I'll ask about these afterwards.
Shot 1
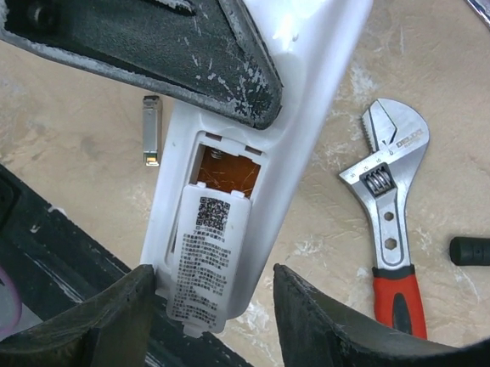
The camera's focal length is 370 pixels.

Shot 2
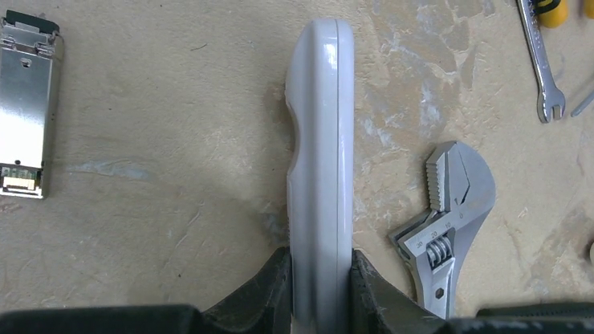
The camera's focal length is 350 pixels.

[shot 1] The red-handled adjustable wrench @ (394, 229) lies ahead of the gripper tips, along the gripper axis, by 9.2 cm.
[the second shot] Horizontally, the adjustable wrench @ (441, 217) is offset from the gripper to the right.
